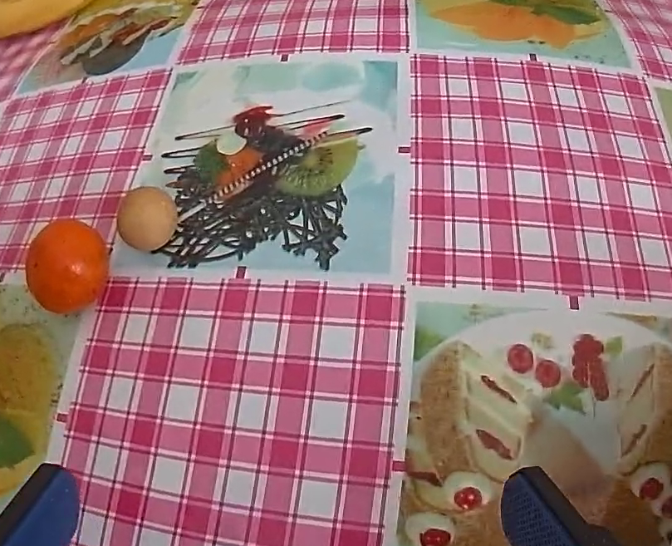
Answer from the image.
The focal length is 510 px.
From the lens, pixel (x=451, y=464) is about 15.1 cm away.
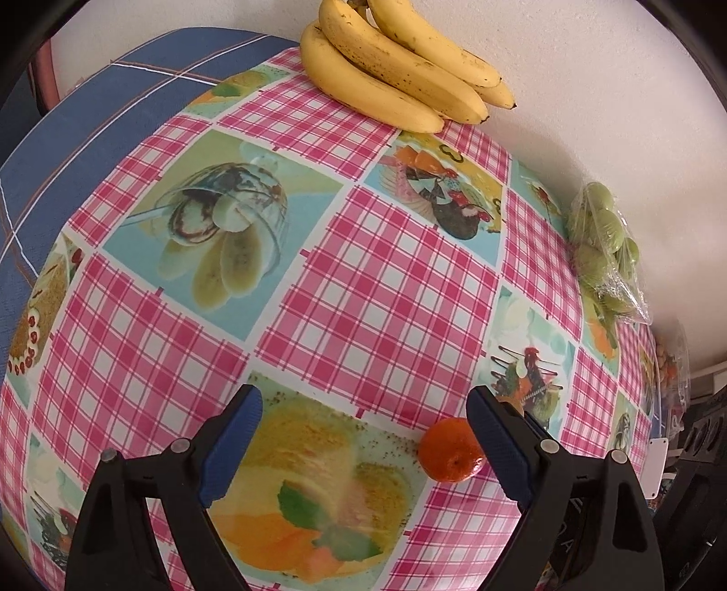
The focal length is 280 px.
From the lens, pixel (x=599, y=360) is about 22.1 cm away.
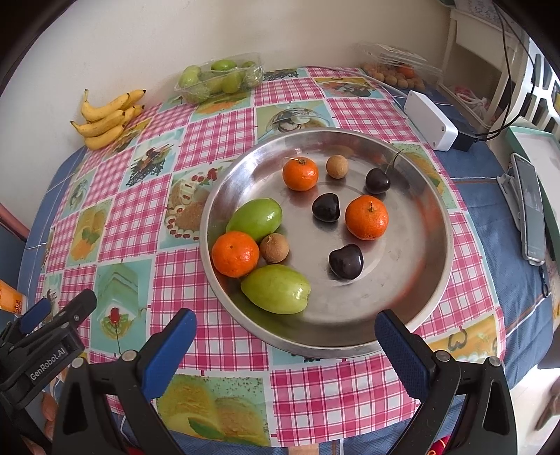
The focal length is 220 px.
From the lens, pixel (x=345, y=306) is about 17.5 cm away.
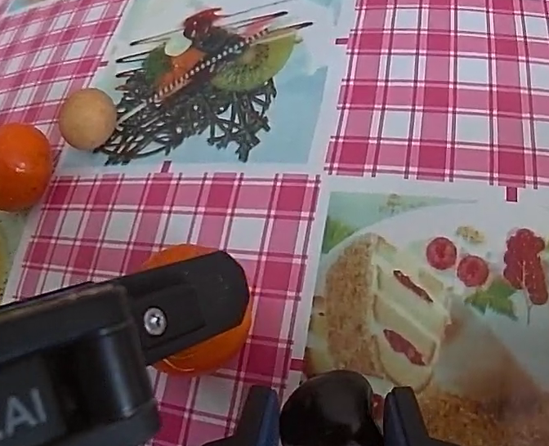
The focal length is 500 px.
From the lens, pixel (x=266, y=69) is about 19.5 cm away.
